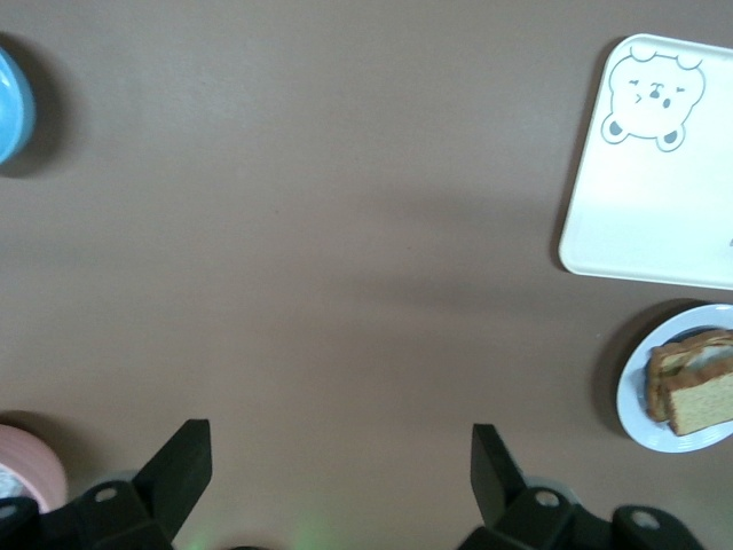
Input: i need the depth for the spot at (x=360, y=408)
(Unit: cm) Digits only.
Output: 57.9
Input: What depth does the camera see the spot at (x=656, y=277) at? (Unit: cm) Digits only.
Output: 56.1
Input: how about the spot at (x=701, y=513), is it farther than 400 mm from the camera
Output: Yes.
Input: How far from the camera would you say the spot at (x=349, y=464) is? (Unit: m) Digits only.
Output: 0.602
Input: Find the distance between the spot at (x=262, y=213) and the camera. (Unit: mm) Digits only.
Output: 494
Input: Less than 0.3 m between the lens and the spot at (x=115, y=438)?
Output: No.
